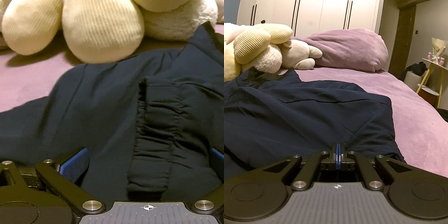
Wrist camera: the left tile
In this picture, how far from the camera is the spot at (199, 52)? 21.2 centimeters
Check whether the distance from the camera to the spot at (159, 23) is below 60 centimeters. yes
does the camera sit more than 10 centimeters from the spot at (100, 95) yes
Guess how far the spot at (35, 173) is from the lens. 9.3 centimeters
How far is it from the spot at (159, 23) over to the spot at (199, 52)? 11.3 centimeters
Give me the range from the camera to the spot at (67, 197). 7.1 centimeters
